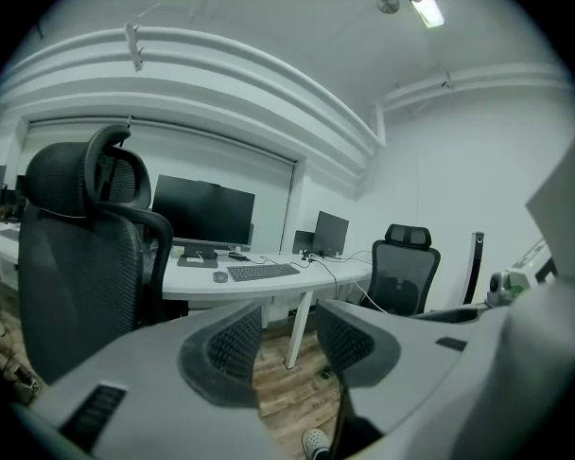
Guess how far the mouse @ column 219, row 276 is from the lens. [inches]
The mouse @ column 219, row 276 sits about 21.7 in away.
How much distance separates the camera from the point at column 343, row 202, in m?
I'd say 1.800 m.
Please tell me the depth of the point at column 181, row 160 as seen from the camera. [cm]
Somewhere near 100.3 cm.
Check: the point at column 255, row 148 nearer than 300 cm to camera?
Yes
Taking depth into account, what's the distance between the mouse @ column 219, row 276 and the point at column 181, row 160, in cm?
Straight line: 112.4 cm.
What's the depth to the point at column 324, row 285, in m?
Somewhere near 0.808 m.
